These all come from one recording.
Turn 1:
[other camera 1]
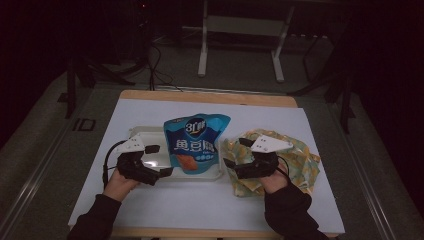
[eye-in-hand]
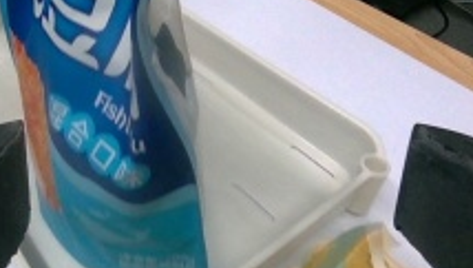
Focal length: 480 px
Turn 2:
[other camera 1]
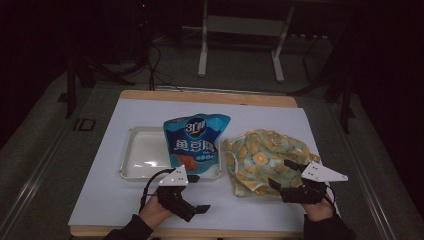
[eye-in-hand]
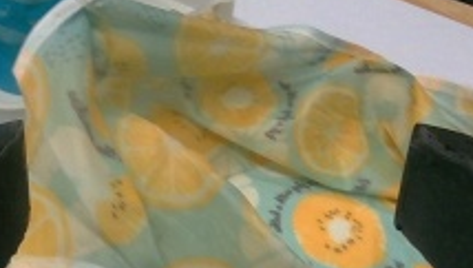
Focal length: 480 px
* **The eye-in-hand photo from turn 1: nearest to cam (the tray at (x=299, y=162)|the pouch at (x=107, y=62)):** pouch
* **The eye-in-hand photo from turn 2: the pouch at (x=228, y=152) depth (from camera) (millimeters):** 271
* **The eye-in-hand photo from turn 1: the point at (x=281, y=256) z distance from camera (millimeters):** 242
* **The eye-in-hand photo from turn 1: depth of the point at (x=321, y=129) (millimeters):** 319
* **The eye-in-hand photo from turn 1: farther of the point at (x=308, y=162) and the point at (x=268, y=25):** point at (x=268, y=25)
